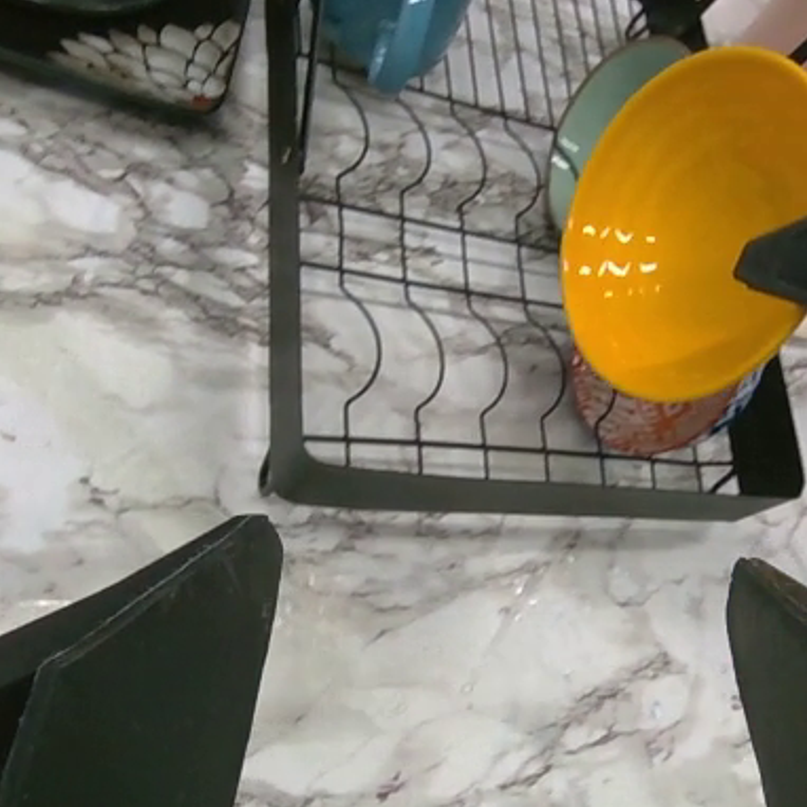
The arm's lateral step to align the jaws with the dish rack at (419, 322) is 5.4 centimeters to the left.
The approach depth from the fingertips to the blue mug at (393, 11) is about 35.7 centimeters.
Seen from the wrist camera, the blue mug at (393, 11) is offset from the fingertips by 6.1 centimeters to the left.
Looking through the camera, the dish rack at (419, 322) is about 45.1 centimeters away.
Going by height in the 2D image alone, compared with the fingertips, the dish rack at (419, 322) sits higher.
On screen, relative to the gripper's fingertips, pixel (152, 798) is lower.
